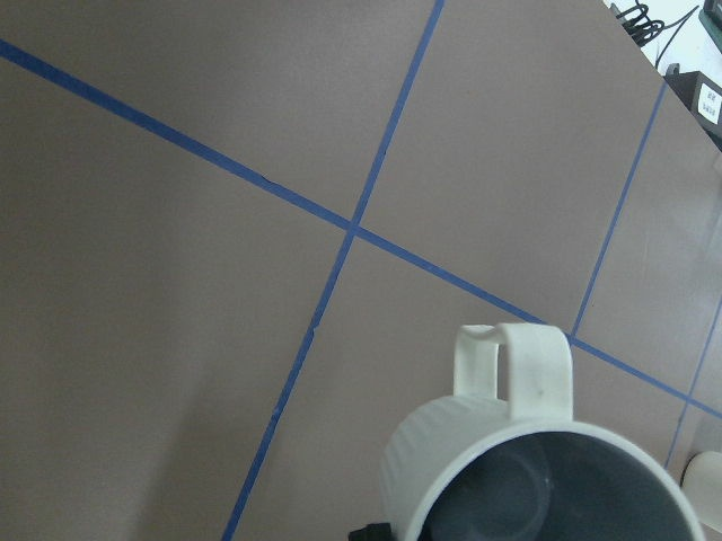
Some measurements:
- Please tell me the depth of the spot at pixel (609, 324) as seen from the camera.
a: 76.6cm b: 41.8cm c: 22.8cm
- a
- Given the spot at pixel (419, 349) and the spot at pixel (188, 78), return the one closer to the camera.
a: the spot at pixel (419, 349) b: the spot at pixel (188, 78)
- b
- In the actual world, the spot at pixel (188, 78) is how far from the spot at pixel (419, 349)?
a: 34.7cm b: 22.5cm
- a
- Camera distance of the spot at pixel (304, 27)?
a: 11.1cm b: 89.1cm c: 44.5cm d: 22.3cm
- c
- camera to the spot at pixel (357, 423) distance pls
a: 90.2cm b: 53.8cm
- b
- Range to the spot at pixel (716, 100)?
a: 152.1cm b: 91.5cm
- b
